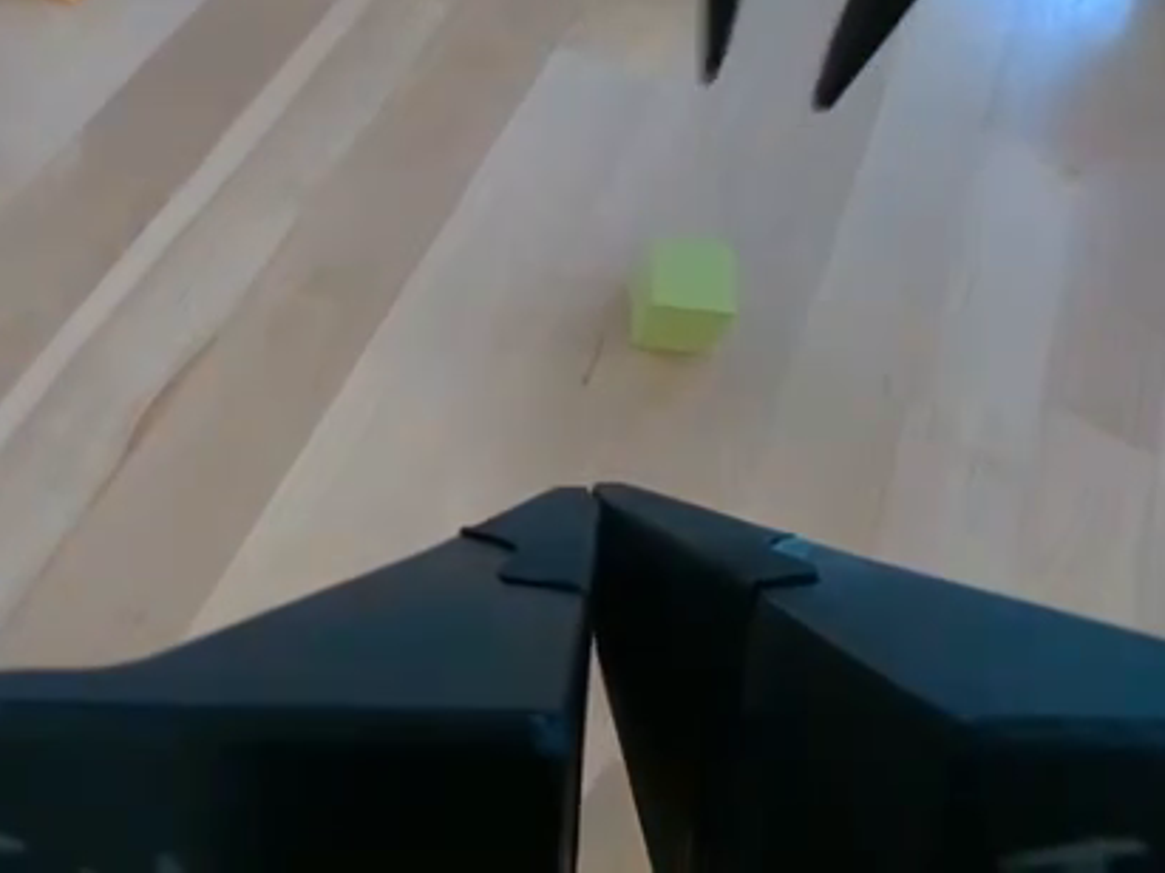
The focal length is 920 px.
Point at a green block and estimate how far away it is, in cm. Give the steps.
Position in the image: (684, 296)
Opposite edges: (681, 239), (681, 352)
Size in the image = 352 - 239 = 113 px
True size ~ 4.3 cm
Depth = focal length * true size / size in the image = 920 * 4.3 / 113 = 35.0 cm
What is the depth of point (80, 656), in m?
0.27
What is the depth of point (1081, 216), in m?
0.40
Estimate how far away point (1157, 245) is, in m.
0.40
